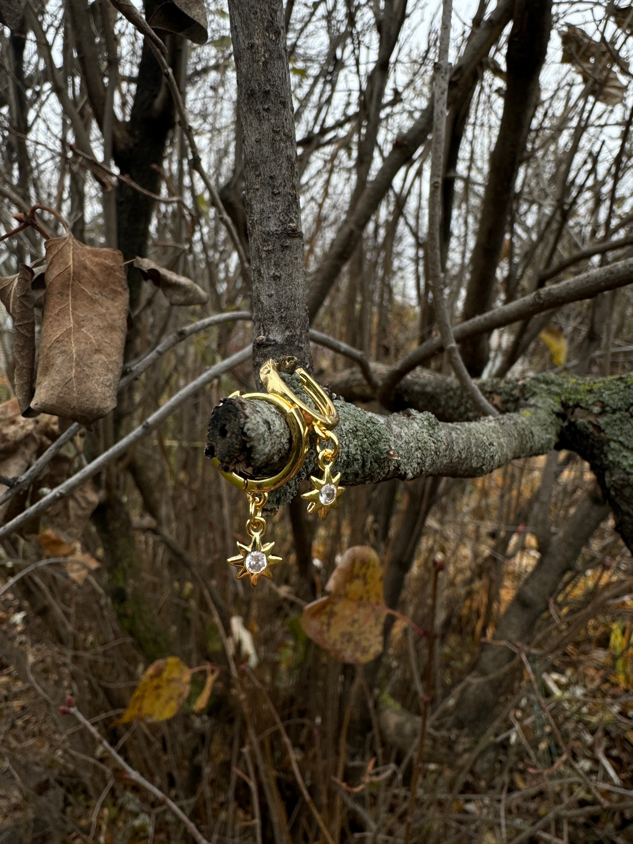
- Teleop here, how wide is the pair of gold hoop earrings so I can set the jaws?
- roughly 2.0 cm
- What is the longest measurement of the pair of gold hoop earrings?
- roughly 3.2 cm
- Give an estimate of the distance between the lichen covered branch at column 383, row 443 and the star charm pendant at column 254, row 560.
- roughly 2.8 cm
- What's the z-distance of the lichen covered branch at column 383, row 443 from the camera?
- roughly 11.2 cm
